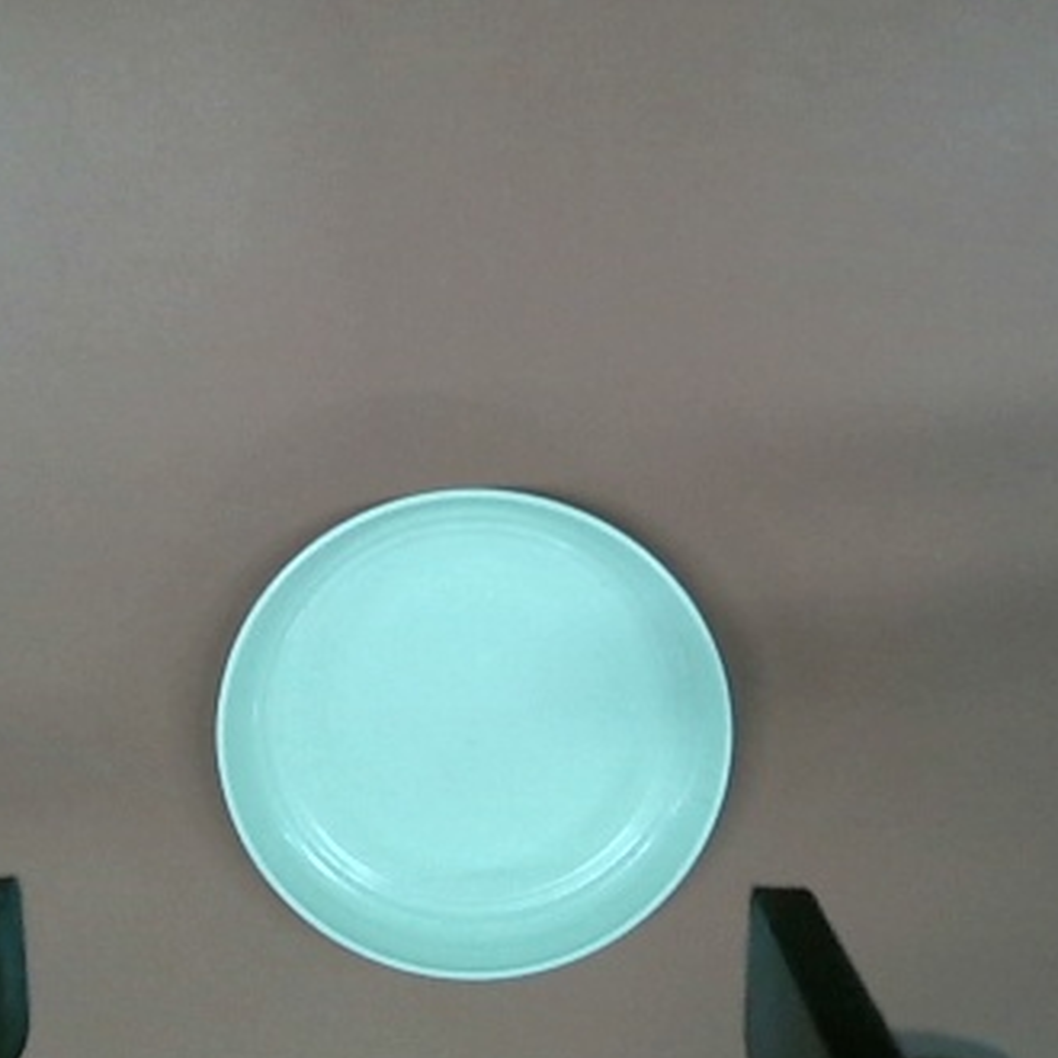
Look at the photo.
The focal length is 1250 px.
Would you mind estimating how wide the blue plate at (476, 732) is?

19.7 centimeters

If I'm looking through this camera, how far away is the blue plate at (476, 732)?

49.9 centimeters

